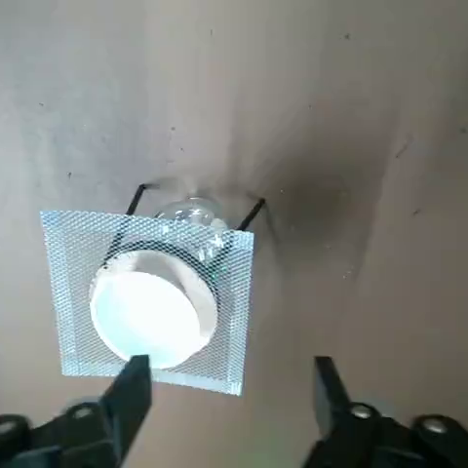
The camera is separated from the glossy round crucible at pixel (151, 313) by 0.226 m.
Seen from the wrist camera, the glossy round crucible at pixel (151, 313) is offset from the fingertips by 0.054 m left.
